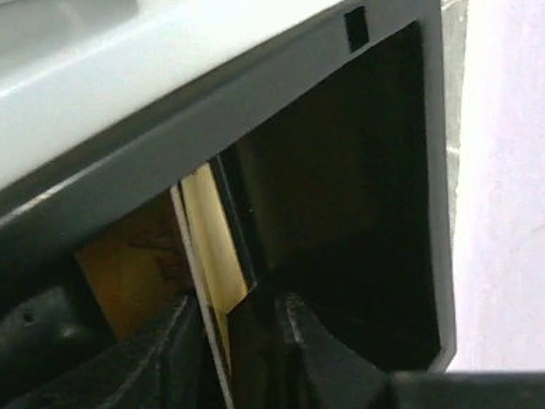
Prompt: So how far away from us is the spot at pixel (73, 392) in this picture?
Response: 3.0in

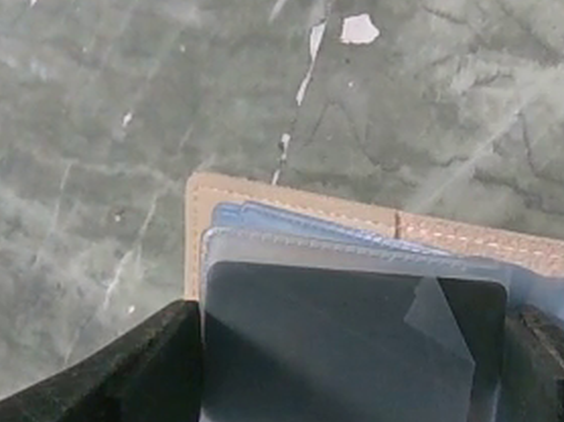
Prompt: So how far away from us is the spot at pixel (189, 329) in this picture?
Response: 5.4in

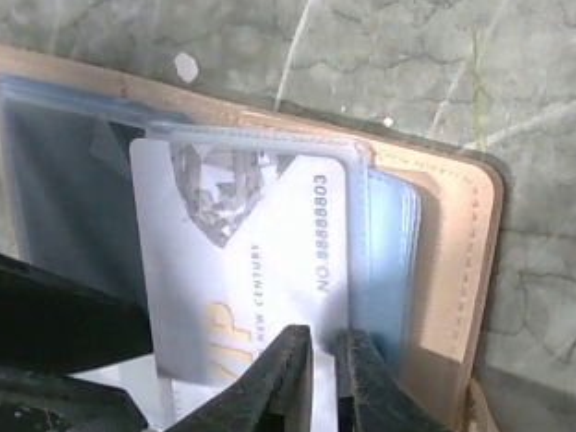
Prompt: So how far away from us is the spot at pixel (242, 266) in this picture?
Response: 6.3in

